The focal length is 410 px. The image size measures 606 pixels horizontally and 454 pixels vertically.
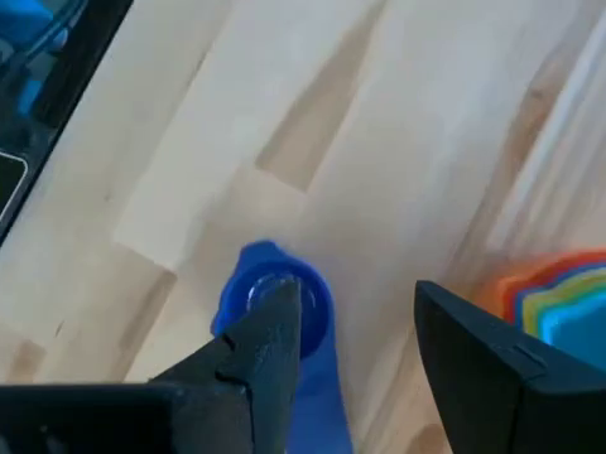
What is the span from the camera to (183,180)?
0.22 metres

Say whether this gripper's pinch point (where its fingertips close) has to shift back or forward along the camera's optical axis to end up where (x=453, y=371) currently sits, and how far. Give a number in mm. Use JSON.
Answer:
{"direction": "back", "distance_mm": 29}

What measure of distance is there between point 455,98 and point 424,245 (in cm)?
7.9

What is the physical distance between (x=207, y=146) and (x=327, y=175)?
0.07 m

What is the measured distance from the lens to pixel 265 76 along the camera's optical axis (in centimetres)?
22.0

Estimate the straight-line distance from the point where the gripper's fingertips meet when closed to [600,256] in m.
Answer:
0.10

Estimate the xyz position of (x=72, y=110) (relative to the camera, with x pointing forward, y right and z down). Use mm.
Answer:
(230, -126, -64)

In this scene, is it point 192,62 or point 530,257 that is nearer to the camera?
point 530,257

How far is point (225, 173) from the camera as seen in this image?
220 mm

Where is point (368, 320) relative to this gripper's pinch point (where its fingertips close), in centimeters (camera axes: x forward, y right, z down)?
(10.1, 1.8, 2.9)

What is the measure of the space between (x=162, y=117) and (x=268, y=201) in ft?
0.24

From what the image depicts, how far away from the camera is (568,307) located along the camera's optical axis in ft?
0.45

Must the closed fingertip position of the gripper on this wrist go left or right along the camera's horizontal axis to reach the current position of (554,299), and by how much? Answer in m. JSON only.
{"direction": "right", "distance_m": 0.073}

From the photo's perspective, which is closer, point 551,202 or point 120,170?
point 551,202

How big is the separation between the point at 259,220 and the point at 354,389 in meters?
0.10

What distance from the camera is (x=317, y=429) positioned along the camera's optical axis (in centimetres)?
20.2

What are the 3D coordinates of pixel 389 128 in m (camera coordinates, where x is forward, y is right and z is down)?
(0.213, 0.046, -0.052)

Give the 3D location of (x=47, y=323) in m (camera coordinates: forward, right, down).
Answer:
(0.224, -0.136, 0.052)

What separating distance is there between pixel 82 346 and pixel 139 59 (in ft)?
0.52

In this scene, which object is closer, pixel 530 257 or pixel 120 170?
pixel 530 257

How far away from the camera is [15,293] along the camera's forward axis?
0.23 m

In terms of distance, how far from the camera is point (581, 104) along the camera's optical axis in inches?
8.09

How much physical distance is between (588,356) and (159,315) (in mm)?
193

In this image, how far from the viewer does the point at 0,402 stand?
36mm

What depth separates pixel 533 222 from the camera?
0.20 metres
